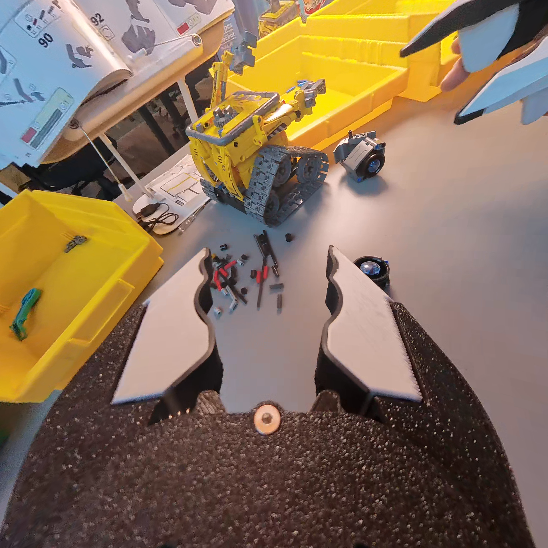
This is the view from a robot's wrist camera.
Give me the difference in range between point column 508, row 191 and point column 519, row 266, the first being farther.
1.6 inches

Point column 35, row 157 is how far from the camera?
9.6 inches

Can you tell how far point column 5, row 442 is from the camera?
10.0 inches

How much distance separates the camera from point column 28, row 31?
8.5 inches

What distance separates point column 92, row 2 from the camera?
10.0 inches

Estimate, in the real 3D scene, the distance from point column 92, row 2 to point column 28, row 31.
3.3 inches

